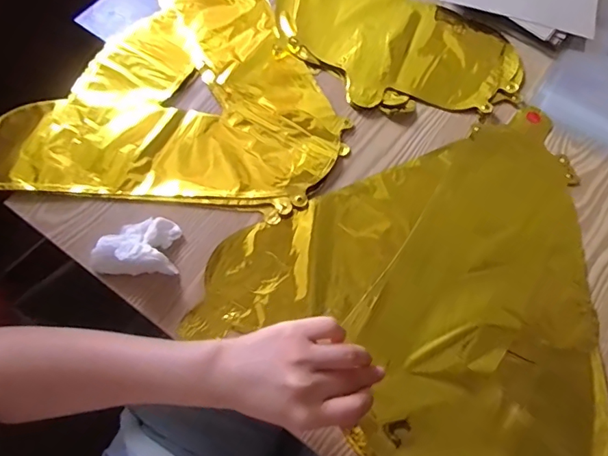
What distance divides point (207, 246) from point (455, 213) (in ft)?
0.82

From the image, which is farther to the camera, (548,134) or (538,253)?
(548,134)

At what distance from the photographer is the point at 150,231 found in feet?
1.51

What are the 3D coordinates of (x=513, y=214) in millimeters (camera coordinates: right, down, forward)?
(215, -14, 468)

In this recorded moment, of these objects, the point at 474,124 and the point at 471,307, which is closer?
the point at 471,307

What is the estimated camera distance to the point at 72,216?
48.5 cm

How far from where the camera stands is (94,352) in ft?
1.23

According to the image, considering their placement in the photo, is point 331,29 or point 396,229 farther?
point 331,29

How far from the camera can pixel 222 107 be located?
53.1 cm

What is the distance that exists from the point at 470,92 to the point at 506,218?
0.530 ft

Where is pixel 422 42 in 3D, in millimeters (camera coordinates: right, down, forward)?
(144, -225, 564)

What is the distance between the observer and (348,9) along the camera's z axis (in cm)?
58.4

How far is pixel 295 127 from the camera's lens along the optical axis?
1.702ft

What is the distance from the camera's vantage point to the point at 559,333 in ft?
1.39

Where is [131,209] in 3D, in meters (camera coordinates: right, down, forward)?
(-0.171, -0.018, 0.481)

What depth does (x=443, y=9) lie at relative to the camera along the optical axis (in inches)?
23.18

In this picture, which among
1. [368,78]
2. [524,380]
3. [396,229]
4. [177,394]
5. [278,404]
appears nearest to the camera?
[278,404]

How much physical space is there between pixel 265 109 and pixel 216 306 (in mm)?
225

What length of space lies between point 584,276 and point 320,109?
12.73 inches

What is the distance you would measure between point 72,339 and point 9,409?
0.213ft

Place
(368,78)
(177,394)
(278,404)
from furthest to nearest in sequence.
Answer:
1. (368,78)
2. (177,394)
3. (278,404)

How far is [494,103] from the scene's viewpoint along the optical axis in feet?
1.74

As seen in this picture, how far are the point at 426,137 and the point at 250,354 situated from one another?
12.08 inches
